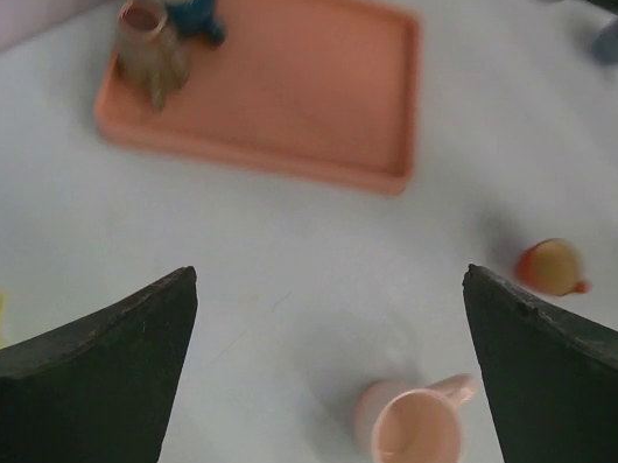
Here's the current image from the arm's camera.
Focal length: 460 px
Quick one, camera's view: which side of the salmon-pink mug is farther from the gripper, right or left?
right
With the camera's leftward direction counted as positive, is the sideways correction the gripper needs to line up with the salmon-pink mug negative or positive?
negative
